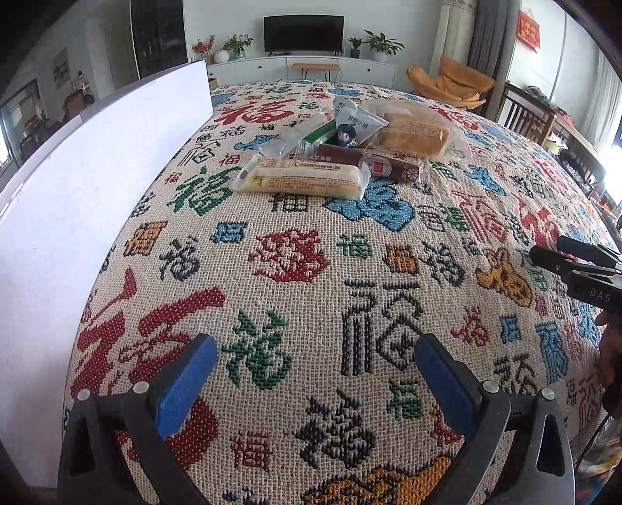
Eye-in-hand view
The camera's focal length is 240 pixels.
- the small white packet at pixel <355, 126> distance from viewpoint: 19.6 centimetres
- depth reading for the patterned cloth at pixel <295, 295>: 13.2 centimetres
- range to the pale wrapped bar at pixel <303, 180>: 17.0 centimetres
- the patterned cloth at pixel <295, 295> → the brown sausage stick at pixel <369, 161> length: 13.5 centimetres
- deeper of the point at <380, 317> and the brown sausage stick at pixel <369, 161>: the brown sausage stick at pixel <369, 161>
- depth order the point at <341, 441> vs the point at <461, 122> - farther: the point at <461, 122>
